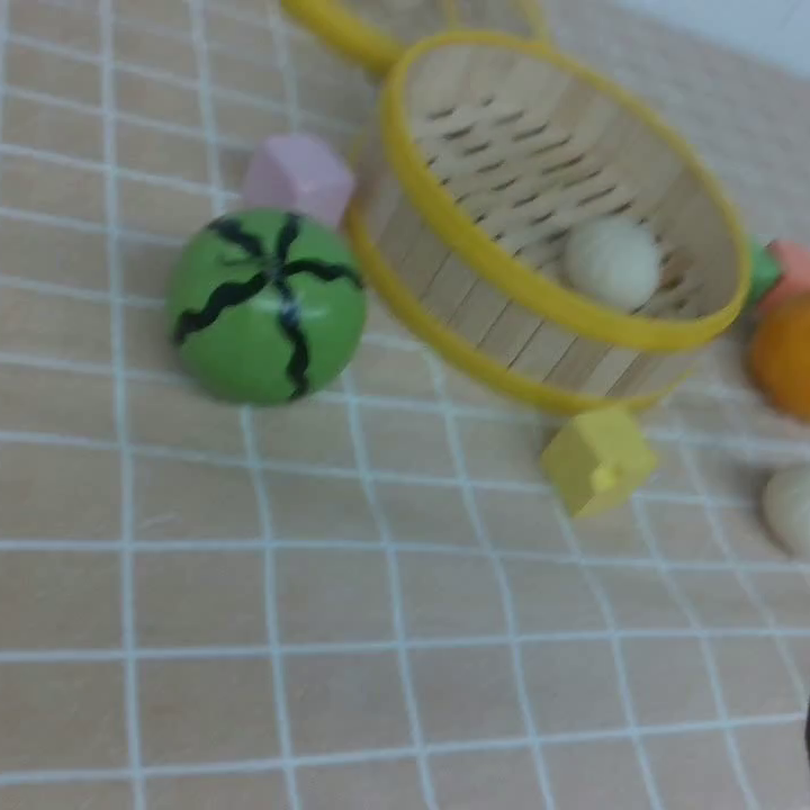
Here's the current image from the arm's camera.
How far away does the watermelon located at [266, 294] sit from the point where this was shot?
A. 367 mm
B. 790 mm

A.

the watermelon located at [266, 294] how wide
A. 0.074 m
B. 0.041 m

A.

